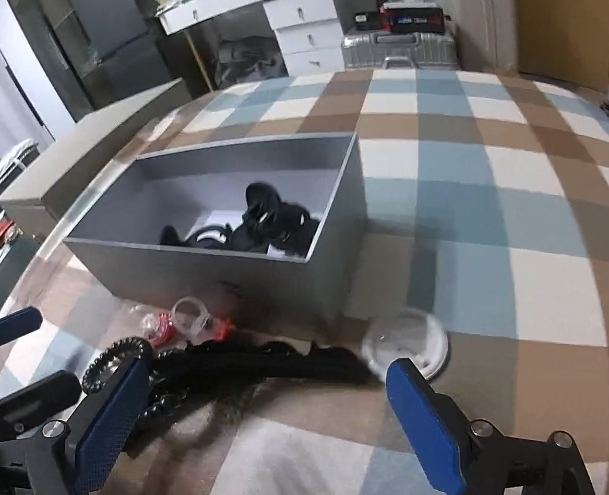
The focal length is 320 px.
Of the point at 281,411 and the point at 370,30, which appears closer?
the point at 281,411

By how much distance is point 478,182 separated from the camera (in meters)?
0.221

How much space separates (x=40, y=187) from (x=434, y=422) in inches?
21.80

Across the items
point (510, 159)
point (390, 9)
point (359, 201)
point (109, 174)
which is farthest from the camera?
point (390, 9)

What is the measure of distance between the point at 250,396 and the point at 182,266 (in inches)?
2.89

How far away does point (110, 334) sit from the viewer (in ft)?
0.636

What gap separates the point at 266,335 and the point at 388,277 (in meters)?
0.077

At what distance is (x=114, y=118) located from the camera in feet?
1.614

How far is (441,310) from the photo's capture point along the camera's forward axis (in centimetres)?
15.8

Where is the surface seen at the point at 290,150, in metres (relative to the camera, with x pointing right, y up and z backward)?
(-0.008, 0.061, -0.196)

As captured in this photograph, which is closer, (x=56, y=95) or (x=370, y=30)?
(x=370, y=30)

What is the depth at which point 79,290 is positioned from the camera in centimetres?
23.7

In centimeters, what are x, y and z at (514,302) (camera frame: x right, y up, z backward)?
(11.8, -2.7, -15.0)

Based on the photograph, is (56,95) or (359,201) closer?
(359,201)

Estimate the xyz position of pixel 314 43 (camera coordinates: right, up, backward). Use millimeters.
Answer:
(75, 1013, -1365)

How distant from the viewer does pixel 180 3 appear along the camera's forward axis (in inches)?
50.66

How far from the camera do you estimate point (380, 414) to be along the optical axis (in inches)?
5.08

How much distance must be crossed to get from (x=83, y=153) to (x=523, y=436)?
579 millimetres

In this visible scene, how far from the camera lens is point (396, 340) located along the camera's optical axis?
0.150 meters

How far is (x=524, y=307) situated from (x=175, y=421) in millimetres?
200

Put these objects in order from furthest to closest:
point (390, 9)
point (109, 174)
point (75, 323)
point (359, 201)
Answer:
1. point (390, 9)
2. point (109, 174)
3. point (75, 323)
4. point (359, 201)

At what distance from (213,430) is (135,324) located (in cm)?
10.1

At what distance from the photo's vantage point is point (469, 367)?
0.438 feet
